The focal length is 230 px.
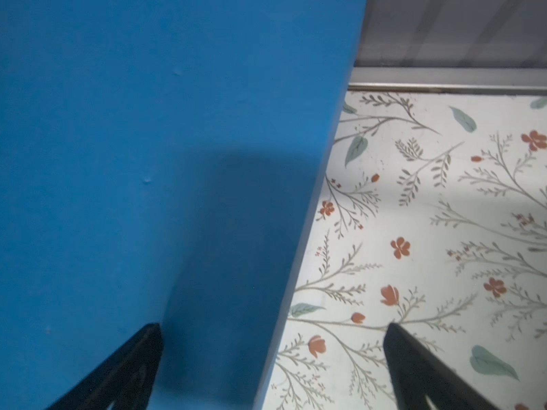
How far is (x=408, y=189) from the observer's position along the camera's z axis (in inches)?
8.35

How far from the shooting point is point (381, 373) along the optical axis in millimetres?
188

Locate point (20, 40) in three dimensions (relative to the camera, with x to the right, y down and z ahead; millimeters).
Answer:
(-161, -98, 143)

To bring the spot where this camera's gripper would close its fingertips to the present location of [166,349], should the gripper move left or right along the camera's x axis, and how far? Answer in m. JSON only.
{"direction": "left", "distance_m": 0.044}

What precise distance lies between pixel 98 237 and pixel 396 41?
0.293 meters

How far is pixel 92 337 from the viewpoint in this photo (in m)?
0.103

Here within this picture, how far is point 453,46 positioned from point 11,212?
1.202 feet

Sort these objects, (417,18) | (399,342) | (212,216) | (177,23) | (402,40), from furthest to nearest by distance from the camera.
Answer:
(402,40) → (417,18) → (177,23) → (212,216) → (399,342)

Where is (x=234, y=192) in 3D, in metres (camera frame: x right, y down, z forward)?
(-0.018, -0.005, 0.106)

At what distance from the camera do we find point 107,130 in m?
0.120

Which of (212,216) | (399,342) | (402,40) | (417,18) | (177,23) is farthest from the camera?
(402,40)

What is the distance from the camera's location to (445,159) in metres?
0.213

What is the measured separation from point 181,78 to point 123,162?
50 millimetres

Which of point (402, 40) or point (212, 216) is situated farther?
point (402, 40)

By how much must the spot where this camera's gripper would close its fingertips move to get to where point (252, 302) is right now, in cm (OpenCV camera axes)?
(-0.7, -1.2, 0.1)

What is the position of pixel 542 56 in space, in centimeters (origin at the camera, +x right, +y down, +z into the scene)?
(25.7, -13.4, 22.4)

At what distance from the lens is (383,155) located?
0.725ft

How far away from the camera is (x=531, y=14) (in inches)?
7.55

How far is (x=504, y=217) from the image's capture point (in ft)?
0.646

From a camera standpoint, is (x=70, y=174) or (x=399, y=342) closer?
(x=399, y=342)

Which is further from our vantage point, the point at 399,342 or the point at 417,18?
the point at 417,18

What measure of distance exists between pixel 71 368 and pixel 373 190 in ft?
0.761

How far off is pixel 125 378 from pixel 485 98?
1.047 ft

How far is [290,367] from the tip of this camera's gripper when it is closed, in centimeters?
13.2

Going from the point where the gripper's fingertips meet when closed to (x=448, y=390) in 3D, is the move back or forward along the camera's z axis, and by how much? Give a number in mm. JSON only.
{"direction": "back", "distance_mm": 32}

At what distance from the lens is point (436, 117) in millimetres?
221

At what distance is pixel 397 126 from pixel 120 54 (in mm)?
228
